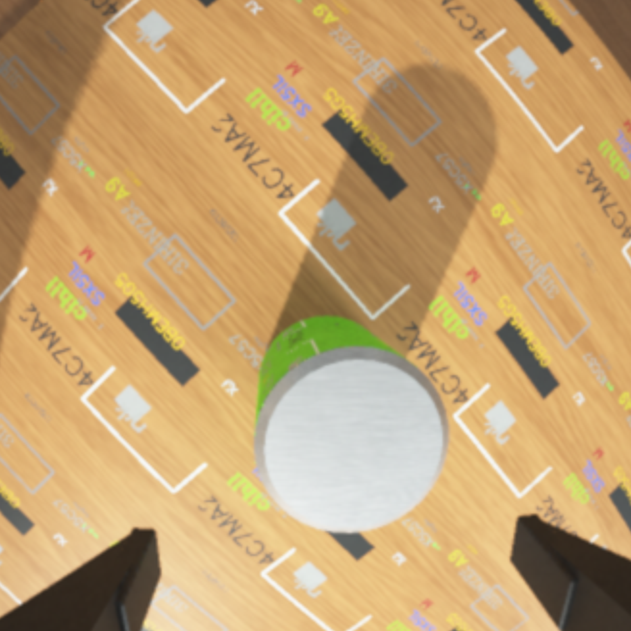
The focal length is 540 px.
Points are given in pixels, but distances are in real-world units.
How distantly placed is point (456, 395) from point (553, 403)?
0.067 m

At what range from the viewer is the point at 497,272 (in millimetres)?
302

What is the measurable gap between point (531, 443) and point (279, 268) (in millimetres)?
190

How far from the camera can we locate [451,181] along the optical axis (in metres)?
0.294

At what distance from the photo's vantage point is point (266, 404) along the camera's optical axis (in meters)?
0.189

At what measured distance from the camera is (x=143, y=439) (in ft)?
0.965

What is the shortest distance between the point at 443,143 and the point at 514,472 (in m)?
0.205

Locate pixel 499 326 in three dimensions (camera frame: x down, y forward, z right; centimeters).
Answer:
(0.6, 30.5, 10.8)

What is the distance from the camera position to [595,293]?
1.013 ft

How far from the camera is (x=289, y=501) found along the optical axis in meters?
0.191

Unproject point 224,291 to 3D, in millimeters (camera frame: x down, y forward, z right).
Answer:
(-13, 290, -50)

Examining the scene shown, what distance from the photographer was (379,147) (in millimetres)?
288

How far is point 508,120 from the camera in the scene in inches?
11.52

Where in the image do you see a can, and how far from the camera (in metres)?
[345,428], 0.189 metres
